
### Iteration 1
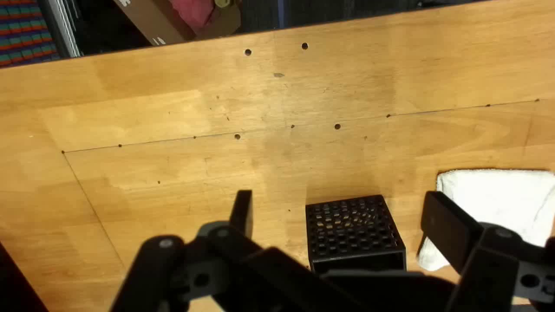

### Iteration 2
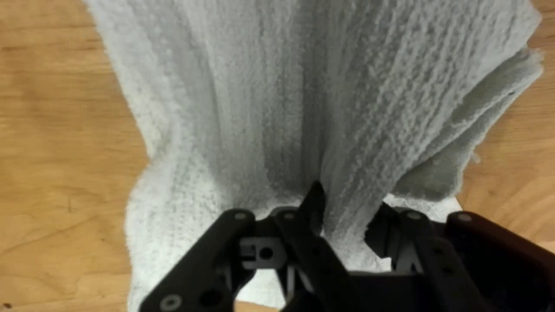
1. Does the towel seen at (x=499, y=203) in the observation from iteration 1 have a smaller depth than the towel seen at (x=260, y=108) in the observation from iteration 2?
no
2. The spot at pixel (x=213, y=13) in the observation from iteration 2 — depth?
4.8 inches
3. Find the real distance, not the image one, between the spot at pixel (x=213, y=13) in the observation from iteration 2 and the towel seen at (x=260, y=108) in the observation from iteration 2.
1.6 inches
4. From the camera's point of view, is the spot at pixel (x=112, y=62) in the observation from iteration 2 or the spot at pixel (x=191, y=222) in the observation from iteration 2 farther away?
the spot at pixel (x=191, y=222) in the observation from iteration 2
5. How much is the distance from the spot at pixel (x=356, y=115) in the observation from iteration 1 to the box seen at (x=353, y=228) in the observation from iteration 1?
6.9 inches
